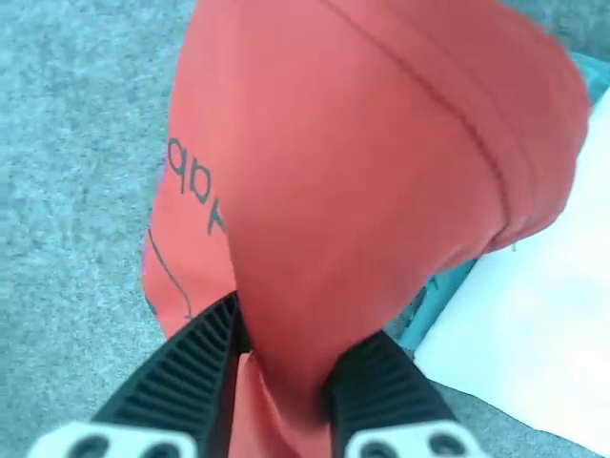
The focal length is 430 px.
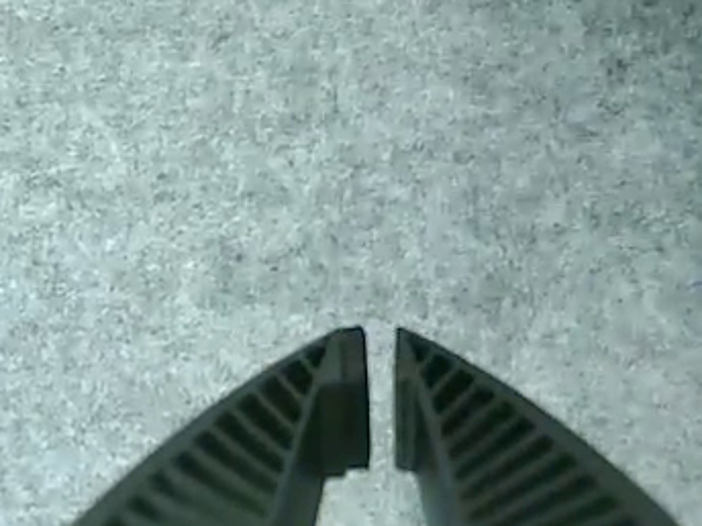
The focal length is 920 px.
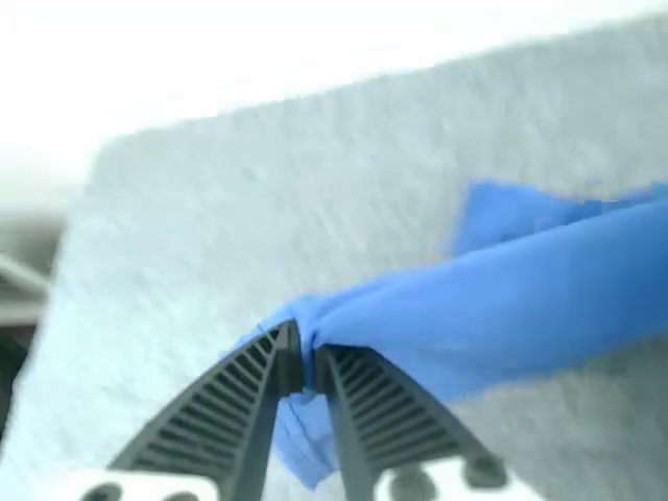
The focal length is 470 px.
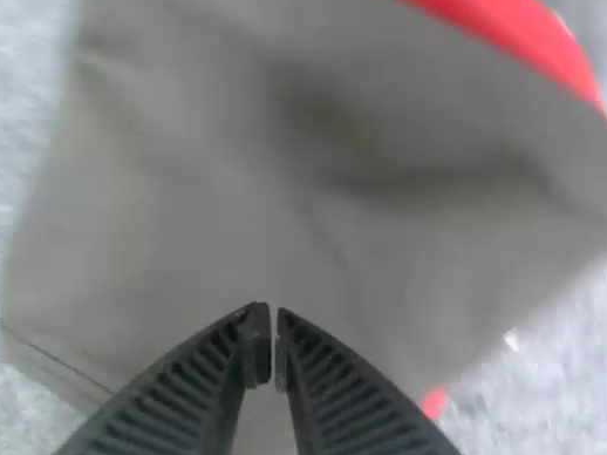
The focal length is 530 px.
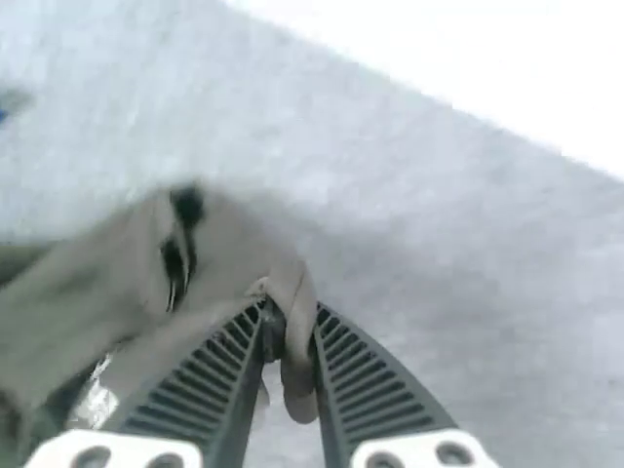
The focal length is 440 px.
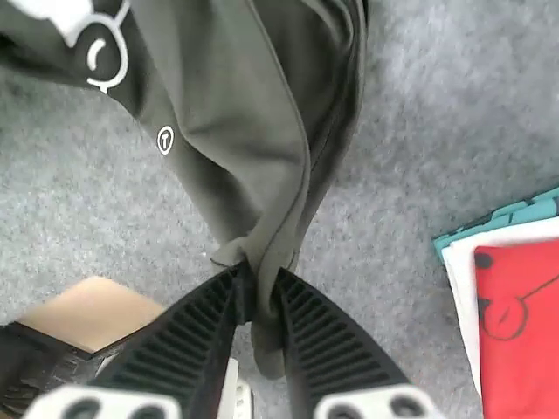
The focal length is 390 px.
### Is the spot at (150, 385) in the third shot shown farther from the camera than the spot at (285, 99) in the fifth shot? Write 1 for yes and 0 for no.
1

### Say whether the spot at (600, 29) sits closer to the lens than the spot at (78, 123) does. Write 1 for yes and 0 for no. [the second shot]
1

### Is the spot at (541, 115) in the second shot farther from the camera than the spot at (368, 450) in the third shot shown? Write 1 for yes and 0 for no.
1

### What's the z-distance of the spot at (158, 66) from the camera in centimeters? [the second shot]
25.5

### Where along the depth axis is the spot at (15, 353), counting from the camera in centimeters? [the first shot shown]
26.4

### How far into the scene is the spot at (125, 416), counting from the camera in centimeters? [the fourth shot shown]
9.1

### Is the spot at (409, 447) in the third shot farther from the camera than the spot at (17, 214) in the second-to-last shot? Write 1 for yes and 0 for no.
0

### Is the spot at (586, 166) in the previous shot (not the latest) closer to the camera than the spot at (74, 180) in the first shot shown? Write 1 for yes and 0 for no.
0

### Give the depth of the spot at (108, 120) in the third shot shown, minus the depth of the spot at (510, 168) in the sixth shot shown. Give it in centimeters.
38.0

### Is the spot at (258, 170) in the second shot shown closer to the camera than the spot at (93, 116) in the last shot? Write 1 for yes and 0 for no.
0

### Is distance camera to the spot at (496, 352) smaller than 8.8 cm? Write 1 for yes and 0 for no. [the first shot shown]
0

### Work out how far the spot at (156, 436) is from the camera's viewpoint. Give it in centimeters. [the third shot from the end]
8.7

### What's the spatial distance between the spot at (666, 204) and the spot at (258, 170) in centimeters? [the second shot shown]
10.8

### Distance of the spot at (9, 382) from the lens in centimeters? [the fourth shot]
23.1

